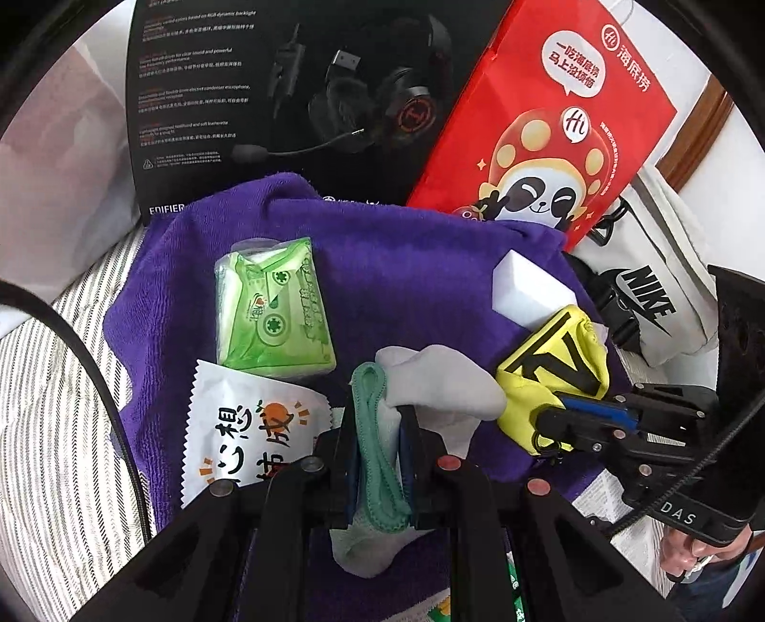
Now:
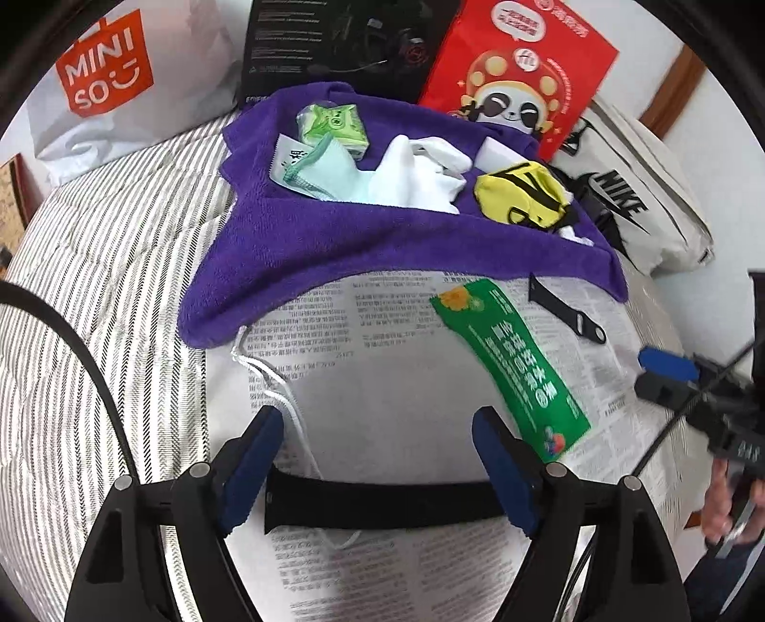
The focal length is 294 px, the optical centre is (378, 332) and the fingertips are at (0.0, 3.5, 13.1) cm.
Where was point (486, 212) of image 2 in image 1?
[506, 428]
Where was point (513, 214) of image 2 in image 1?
[540, 437]
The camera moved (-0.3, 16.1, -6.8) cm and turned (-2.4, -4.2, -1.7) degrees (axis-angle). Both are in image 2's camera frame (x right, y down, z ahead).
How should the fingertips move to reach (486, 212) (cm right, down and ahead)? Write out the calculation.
In image 1: (506, 428)
Lens distortion: too large to triangulate
Depth ≈ 22.5 cm
Right of the camera ≈ 9.3 cm
Down from the camera ≈ -10.3 cm
From the fingertips = (right, down, depth) − fingertips = (9.3, -10.3, 22.5) − (0.0, 3.5, 13.1) = (9.3, -13.8, 9.4) cm
If I closed now, would that point be between the fingertips? no
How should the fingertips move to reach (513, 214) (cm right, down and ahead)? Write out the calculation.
In image 1: (540, 437)
Lens distortion: too large to triangulate
Depth ≈ 20.9 cm
Right of the camera ≈ 11.1 cm
Down from the camera ≈ -9.7 cm
From the fingertips = (right, down, depth) − fingertips = (11.1, -9.7, 20.9) − (0.0, 3.5, 13.1) = (11.1, -13.2, 7.8) cm
If I closed now, would that point be between the fingertips? no
